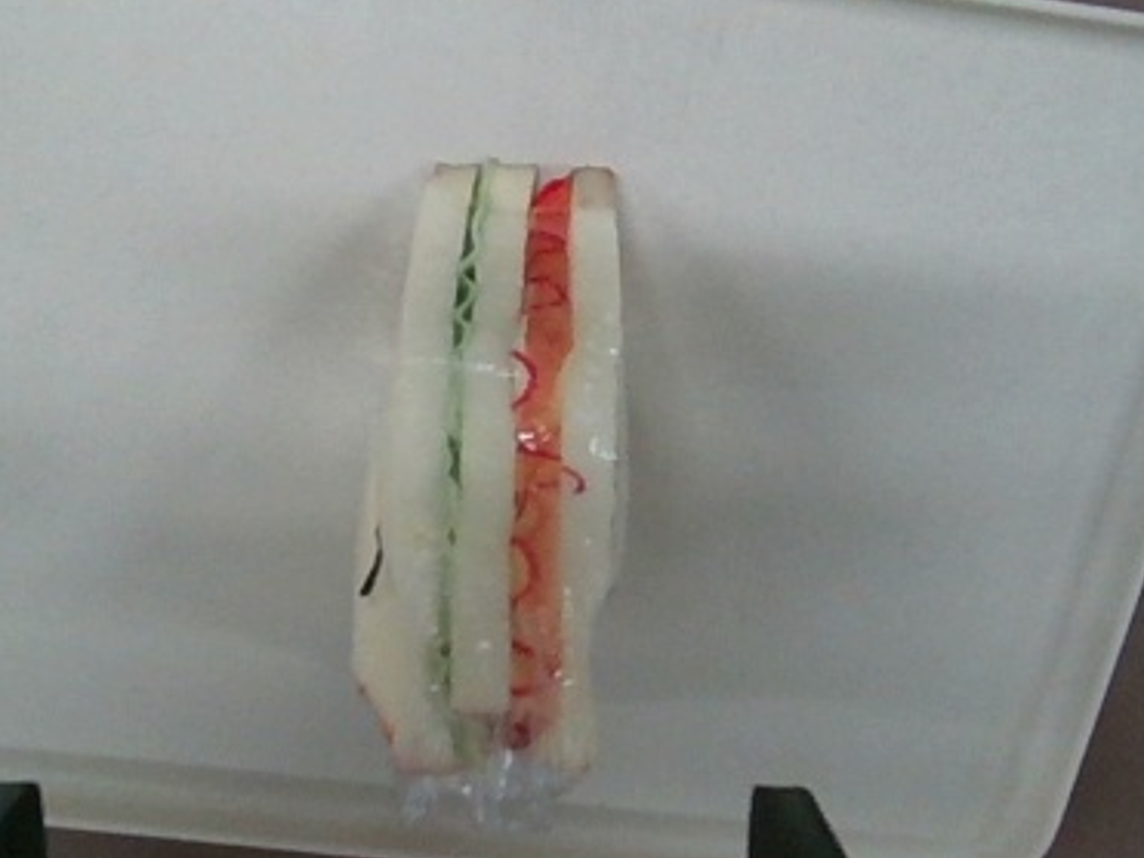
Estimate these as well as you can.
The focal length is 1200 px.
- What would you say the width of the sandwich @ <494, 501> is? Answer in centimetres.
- Around 5.2 centimetres, I'd say.
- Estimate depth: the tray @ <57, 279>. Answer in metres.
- Approximately 0.311 metres.
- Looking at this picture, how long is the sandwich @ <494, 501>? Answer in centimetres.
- Around 14.5 centimetres, longest side.
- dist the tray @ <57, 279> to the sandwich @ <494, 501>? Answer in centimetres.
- Around 14.2 centimetres, point to point.
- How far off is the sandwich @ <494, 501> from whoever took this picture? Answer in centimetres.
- Somewhere near 24.5 centimetres.
